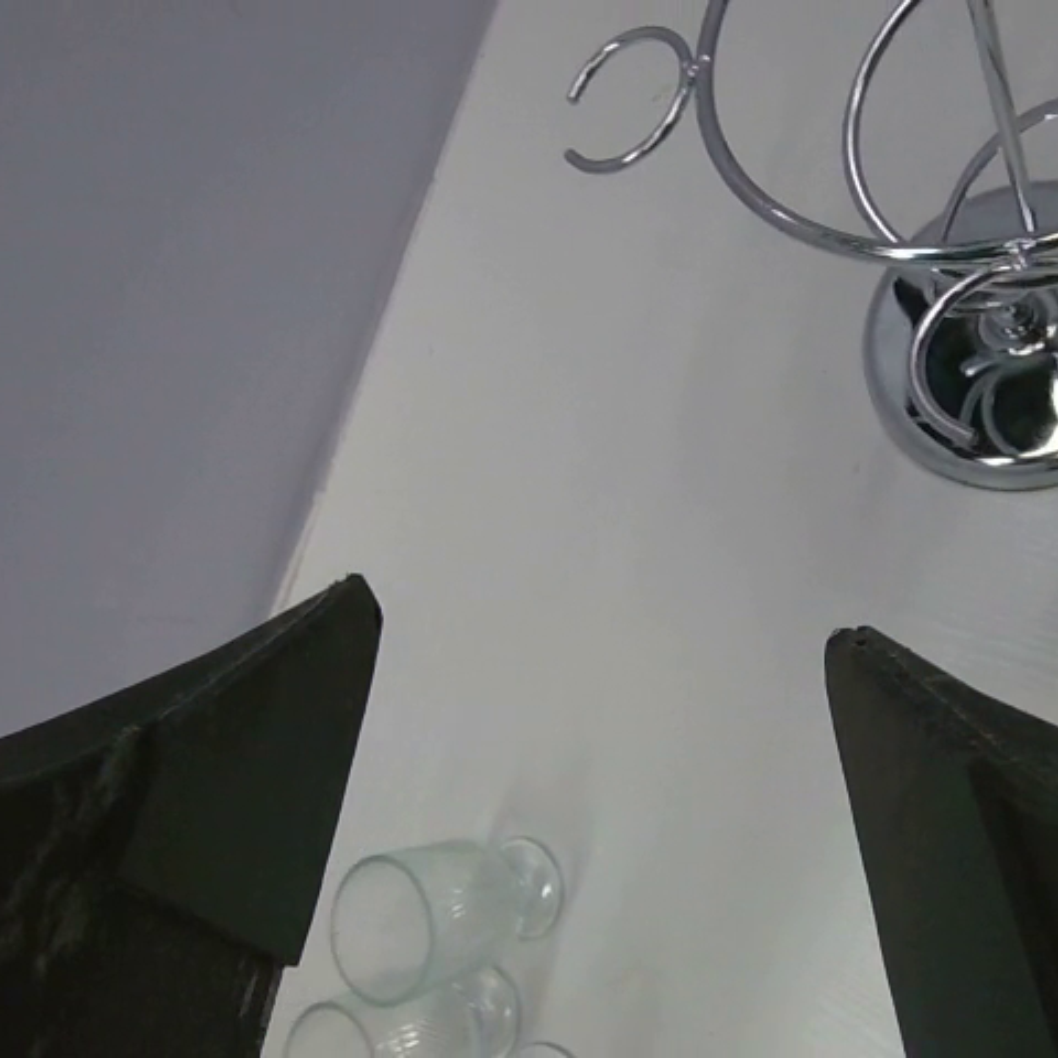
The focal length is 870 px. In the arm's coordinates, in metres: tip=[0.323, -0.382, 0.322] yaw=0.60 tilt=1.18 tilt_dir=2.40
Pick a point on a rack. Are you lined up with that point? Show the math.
Rack: pixel (1026, 362)
Spot straight below the gripper: (930, 715)
Gap right in the picture: about 0.061 m
Gap up in the picture: about 0.156 m
Picture right, in the arm's axes = (cos(yaw), sin(yaw)) = (cos(0.60), sin(0.60)) = (0.825, 0.565)
Picture up, in the arm's axes = (-sin(yaw), cos(yaw)) = (-0.565, 0.825)
Move = gap right * picture right + gap up * picture up = 0.061 * (0.825, 0.565) + 0.156 * (-0.565, 0.825) = (-0.038, 0.163) m
New position = tip + move = (0.323, -0.382) + (-0.038, 0.163) = (0.285, -0.219) m
Distance to move = sqrt((-0.038)^2 + 0.163^2) = 0.167 m
Lined up (within 0.02 m)? 0.167 >= 0.02, so no
